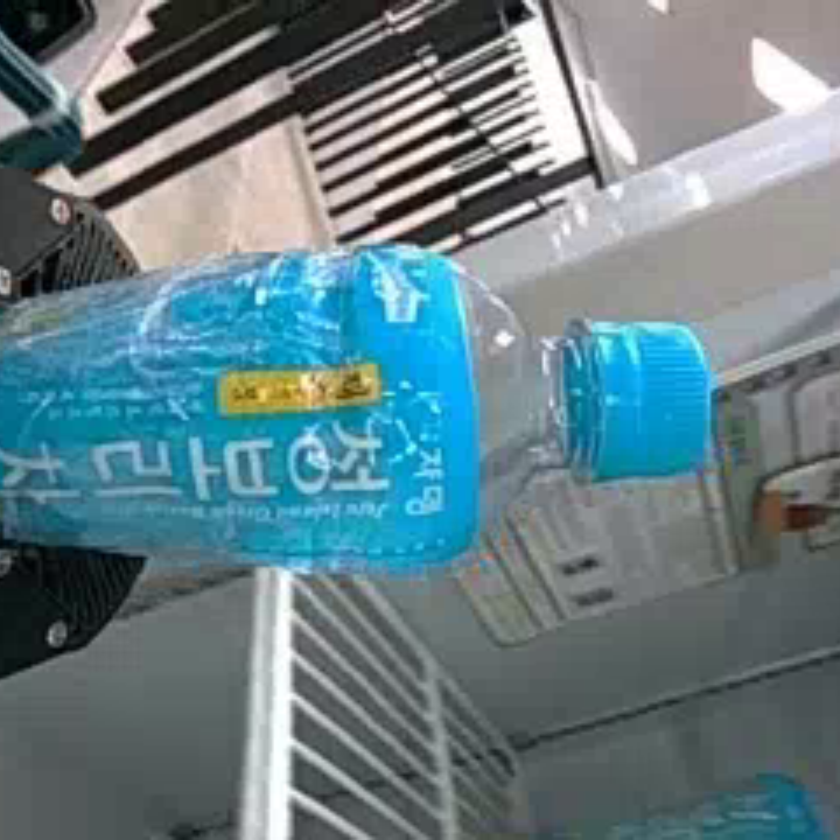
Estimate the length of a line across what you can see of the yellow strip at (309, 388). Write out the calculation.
Real size: about 2.3 cm
Opposite edges: (218, 394), (378, 385)
Size in the image = sqrt((378 - 218)^2 + (394 - 385)^2) = 160 px
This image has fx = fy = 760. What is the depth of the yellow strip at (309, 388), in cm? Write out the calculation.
Depth = focal length * real size / size in the image = 760 * 2.3 / 160 = 10.9 cm
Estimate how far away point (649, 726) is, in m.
0.523
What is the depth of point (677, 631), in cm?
45.7
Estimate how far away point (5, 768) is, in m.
0.482
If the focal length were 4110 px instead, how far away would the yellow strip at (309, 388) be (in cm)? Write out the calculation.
Depth = focal length * real size / size in the image = 4110 * 2.3 / 160 = 59.1 cm
